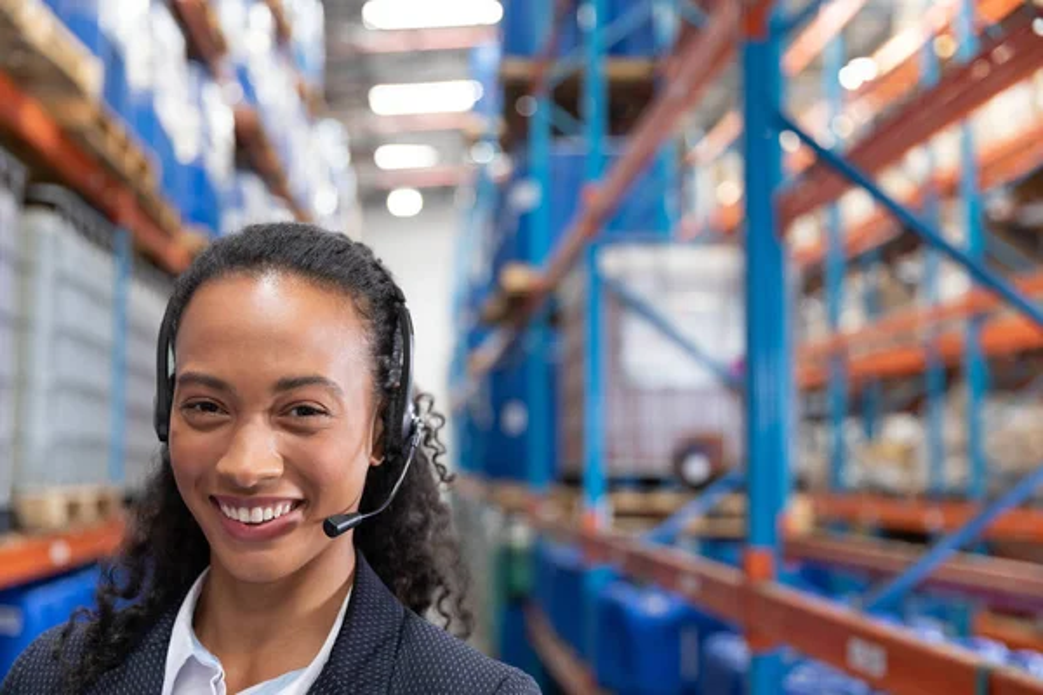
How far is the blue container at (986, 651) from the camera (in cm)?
305.9
